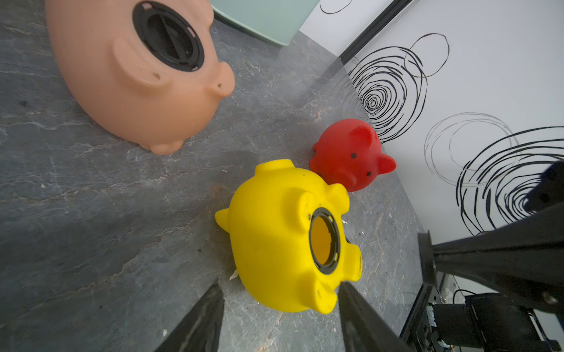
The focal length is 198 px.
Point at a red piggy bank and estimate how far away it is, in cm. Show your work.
Position in the image: (348, 155)
Edges: (328, 127), (366, 186)
Size in the image = sqrt((366 - 328)^2 + (186 - 127)^2) = 70 px
Physical size: about 10.6 cm
Depth = focal length * physical size / size in the image = 198 * 10.6 / 70 = 30.0 cm
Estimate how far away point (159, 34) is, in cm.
12.7
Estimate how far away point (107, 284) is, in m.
0.134
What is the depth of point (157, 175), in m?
0.181
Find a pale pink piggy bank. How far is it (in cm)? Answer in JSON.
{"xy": [121, 84], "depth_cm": 11.1}
